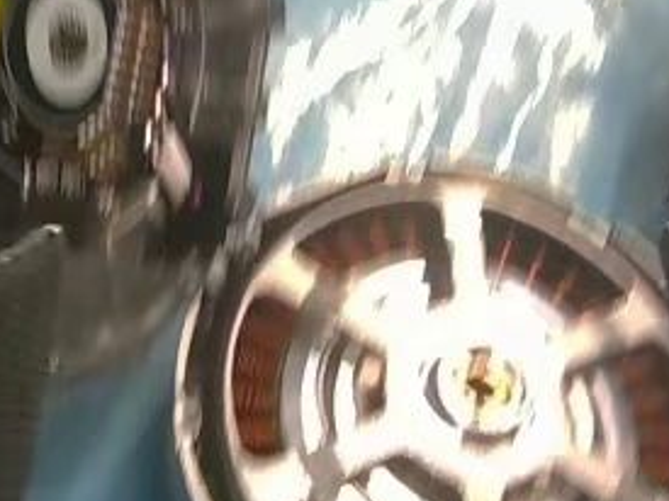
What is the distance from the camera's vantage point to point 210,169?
154 millimetres

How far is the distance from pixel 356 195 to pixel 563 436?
5.3cm

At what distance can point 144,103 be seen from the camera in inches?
5.67

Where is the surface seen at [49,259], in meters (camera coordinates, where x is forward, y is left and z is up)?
(0.099, 0.030, -0.001)

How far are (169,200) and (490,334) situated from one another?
0.060 metres

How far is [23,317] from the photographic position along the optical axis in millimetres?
92

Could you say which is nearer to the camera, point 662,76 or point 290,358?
point 290,358

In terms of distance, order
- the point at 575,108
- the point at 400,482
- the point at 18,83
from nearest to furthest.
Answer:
the point at 18,83 → the point at 400,482 → the point at 575,108

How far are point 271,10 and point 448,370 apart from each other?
6.7cm

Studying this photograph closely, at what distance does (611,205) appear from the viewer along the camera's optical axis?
237mm

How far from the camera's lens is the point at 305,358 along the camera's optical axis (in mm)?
160

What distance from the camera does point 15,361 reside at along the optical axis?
0.090 m

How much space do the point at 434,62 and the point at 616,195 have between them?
2.22 inches

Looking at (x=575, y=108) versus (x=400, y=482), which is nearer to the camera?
(x=400, y=482)

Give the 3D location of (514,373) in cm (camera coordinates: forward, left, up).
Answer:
(16.7, -3.0, -2.0)

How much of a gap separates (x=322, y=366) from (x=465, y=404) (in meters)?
0.024

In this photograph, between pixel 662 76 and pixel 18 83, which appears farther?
pixel 662 76

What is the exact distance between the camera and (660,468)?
16.1 centimetres

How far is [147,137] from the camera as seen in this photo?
146mm

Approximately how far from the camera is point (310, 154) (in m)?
0.223

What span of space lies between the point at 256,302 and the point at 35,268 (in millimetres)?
69

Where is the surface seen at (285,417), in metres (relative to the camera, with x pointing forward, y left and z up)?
(0.154, 0.008, -0.026)

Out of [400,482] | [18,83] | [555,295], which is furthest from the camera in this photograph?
[555,295]
